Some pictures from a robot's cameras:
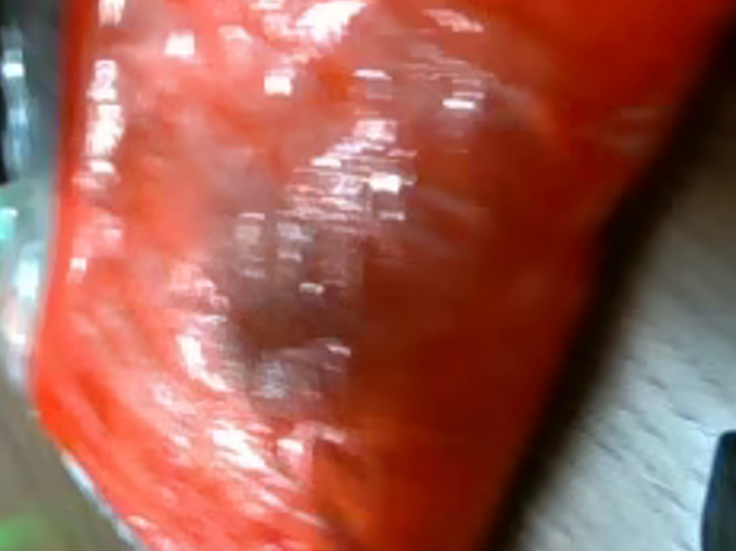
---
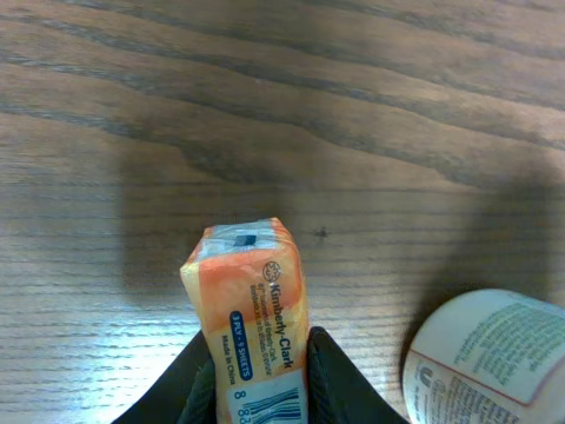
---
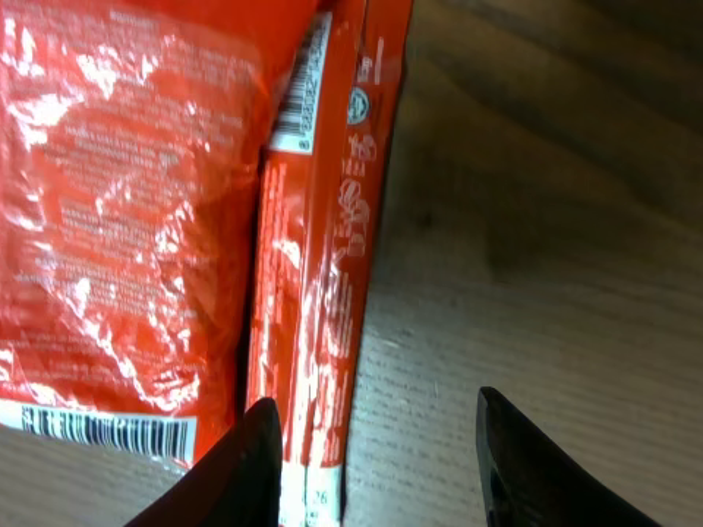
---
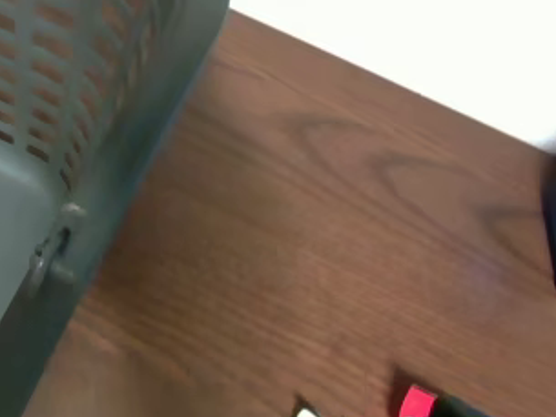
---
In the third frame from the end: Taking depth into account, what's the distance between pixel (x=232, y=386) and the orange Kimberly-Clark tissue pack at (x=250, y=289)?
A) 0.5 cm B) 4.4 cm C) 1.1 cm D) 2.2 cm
D

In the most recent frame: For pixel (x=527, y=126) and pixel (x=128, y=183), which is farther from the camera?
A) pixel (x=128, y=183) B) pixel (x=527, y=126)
B

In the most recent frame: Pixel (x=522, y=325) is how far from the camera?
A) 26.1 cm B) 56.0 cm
B

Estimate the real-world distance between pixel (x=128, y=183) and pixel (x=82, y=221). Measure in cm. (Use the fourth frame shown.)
2.0 cm

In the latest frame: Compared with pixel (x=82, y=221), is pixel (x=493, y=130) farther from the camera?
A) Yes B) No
A

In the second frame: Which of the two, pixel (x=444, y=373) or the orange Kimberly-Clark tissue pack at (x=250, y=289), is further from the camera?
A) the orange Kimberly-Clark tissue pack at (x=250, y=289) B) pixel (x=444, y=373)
B

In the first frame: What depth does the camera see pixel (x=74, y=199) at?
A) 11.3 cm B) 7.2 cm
A

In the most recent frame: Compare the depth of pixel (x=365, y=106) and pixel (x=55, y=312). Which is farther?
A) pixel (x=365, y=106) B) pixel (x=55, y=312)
A

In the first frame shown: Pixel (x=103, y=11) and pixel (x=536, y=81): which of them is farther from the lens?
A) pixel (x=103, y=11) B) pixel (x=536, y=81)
A

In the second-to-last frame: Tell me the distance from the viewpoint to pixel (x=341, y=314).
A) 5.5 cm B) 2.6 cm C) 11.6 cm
C

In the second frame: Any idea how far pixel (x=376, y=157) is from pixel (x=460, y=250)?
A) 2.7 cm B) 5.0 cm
B

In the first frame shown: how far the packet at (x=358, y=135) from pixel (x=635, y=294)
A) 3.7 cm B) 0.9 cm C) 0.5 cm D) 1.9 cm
A

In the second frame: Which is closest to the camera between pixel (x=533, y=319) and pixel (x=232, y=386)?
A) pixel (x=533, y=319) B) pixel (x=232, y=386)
B

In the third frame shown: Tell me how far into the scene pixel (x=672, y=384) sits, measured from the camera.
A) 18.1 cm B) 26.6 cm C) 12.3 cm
C

